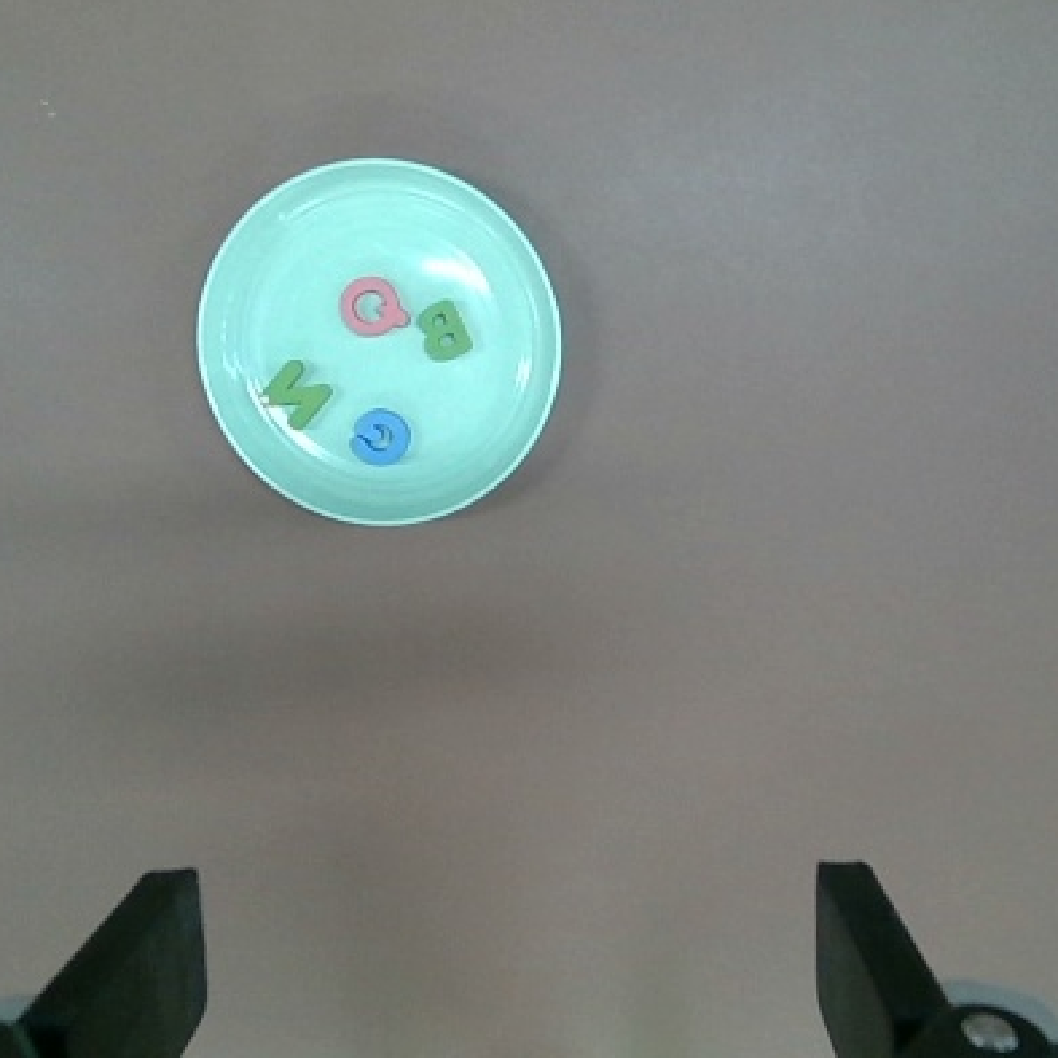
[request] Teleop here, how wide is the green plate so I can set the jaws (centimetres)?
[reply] 19.6cm
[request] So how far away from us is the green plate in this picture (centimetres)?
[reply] 58.6cm
